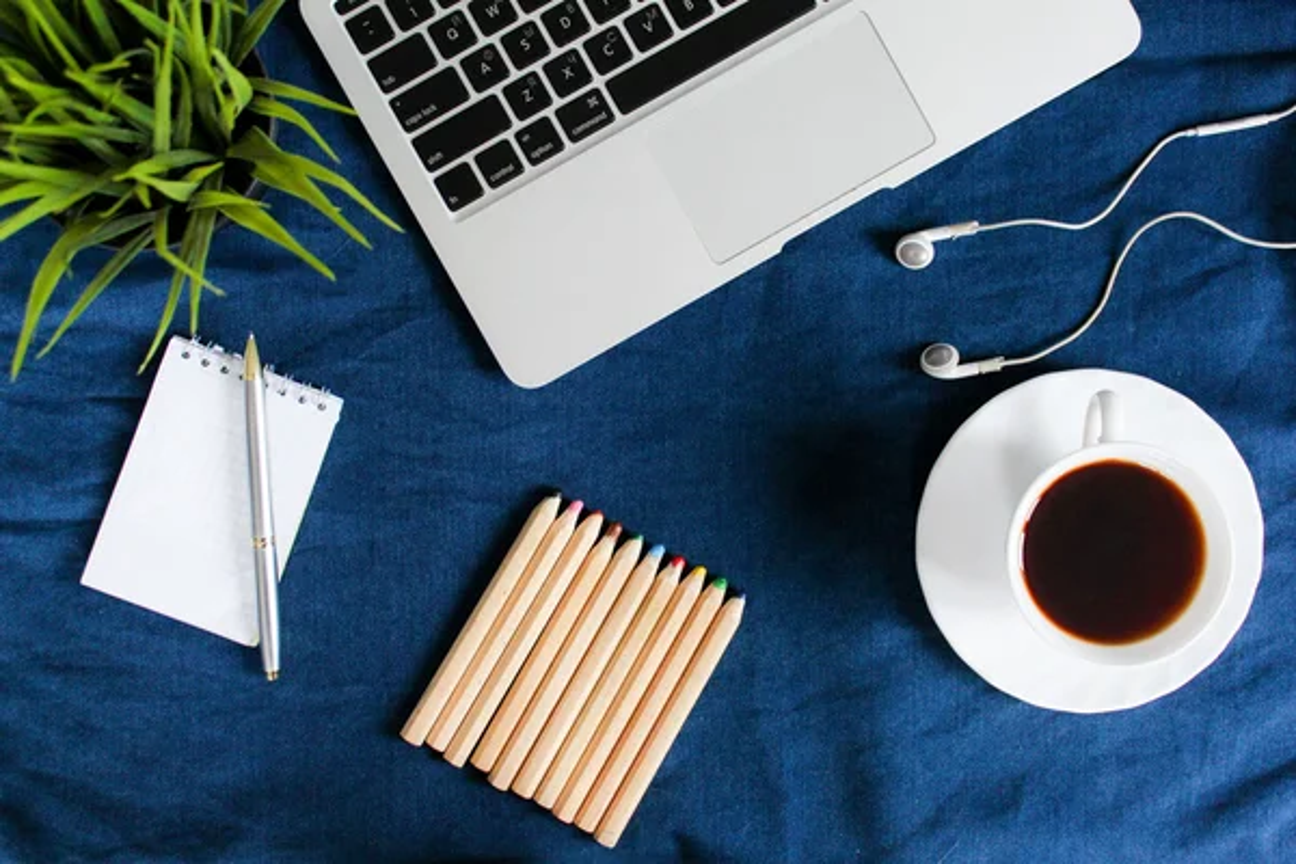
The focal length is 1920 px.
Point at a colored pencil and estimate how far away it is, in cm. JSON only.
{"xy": [629, 698], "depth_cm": 79.5}
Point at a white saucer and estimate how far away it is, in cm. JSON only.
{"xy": [988, 513], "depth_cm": 77.7}
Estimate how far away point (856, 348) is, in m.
0.803
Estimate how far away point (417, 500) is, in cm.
80.5
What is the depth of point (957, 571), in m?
0.778
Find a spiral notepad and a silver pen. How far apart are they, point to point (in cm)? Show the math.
Spiral notepad: pixel (206, 491), depth: about 80.1 cm
Silver pen: pixel (262, 510), depth: about 79.0 cm
Difference across the image: about 2.7 cm
Depth difference = 80.1 - 79.0 = 1.1 cm
Total distance = sqrt(difference across the image^2 + depth difference^2) = sqrt(2.7^2 + 1.1^2) = 2.9 cm
